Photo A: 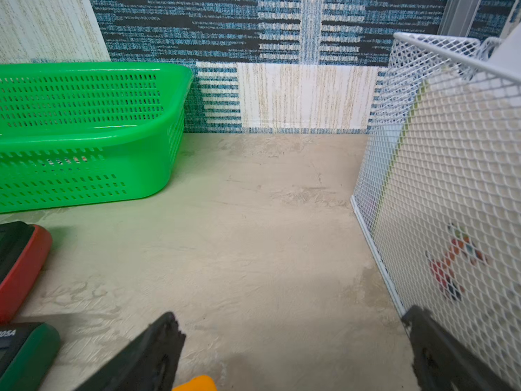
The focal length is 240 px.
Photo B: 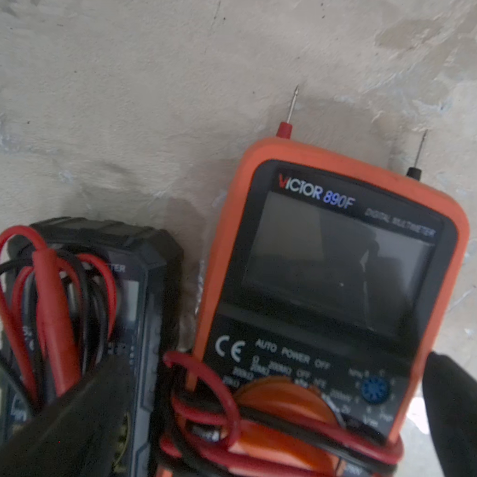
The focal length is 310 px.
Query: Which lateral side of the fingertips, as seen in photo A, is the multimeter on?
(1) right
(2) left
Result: (2) left
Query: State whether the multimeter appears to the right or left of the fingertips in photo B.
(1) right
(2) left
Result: (1) right
